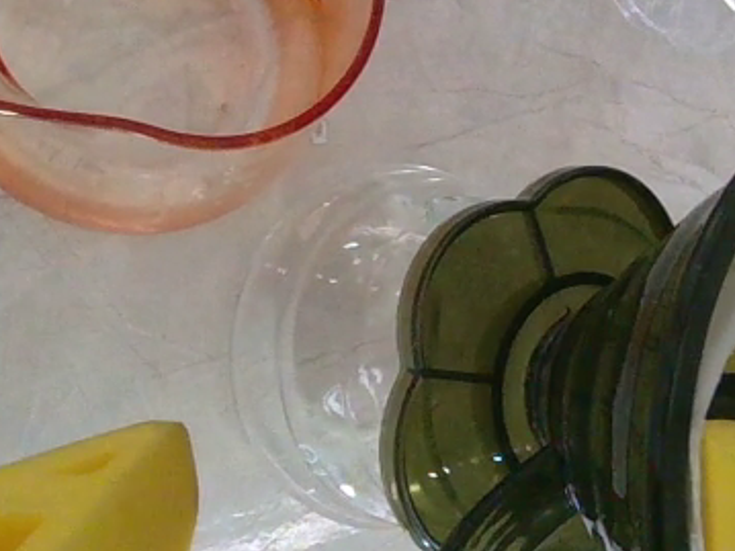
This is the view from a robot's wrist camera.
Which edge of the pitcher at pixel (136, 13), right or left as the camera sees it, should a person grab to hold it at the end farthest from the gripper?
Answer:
Left
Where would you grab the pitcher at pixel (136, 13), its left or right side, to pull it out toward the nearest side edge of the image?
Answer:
Left
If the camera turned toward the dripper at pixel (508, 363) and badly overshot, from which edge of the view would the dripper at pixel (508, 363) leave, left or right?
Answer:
Left
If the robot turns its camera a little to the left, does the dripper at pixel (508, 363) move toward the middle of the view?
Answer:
No
